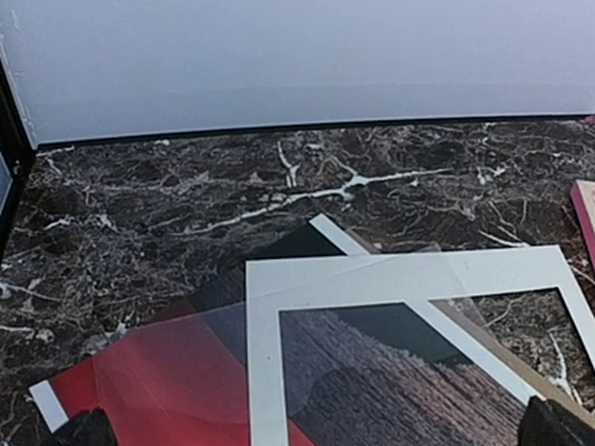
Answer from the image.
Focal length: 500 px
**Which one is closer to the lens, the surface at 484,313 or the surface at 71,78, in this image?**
the surface at 484,313

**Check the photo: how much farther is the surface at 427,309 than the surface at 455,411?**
0.061 m

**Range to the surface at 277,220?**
0.461 m

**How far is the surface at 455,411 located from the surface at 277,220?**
0.232 m

